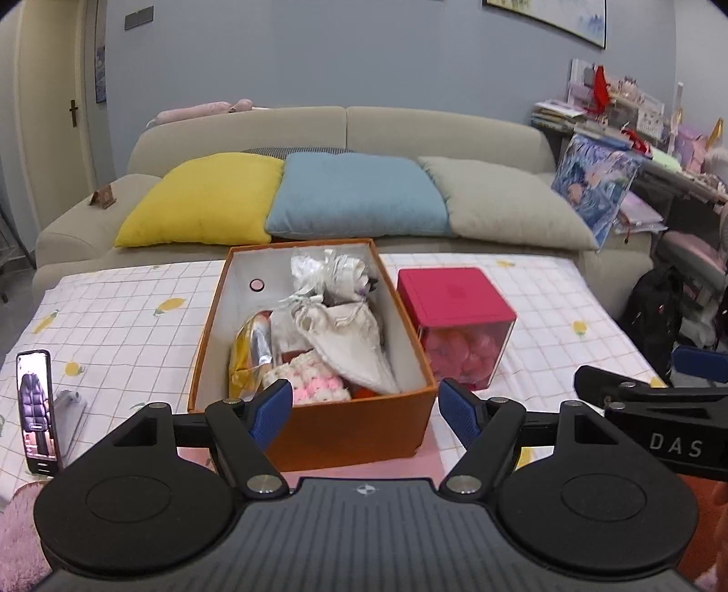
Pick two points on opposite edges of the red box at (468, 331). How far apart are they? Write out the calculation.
Physical size ≈ 16.3 cm
Endpoints: (442, 268), (490, 381)
Apparent size = √((490 - 442)² + (381 - 268)²) = 123 px
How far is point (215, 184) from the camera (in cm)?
77.2
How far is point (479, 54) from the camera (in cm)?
123.5
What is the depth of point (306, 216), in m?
0.71
